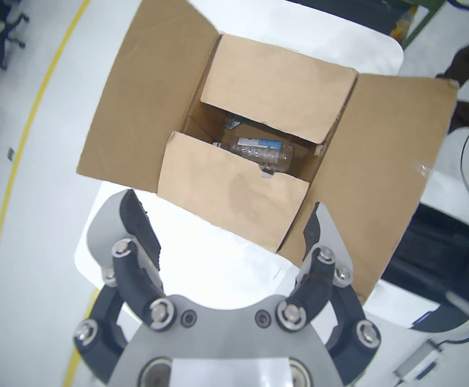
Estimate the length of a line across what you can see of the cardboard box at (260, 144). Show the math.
Actual size ≈ 30.3 cm
Opposite edges: (227, 229), (297, 53)
Apparent size = √((297 − 227)² + (229 − 53)²) = 189 px
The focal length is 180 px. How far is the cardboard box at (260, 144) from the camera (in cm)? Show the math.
Distance from the camera = focal length × actual size ÷ apparent size = 180 × 30.3 ÷ 189 = 28.9 cm
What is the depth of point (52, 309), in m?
1.39
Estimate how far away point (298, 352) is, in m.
0.05
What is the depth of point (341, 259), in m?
0.09
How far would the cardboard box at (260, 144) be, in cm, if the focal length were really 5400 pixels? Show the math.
Distance from the camera = focal length × actual size ÷ apparent size = 5400 × 30.3 ÷ 189 = 865.7 cm
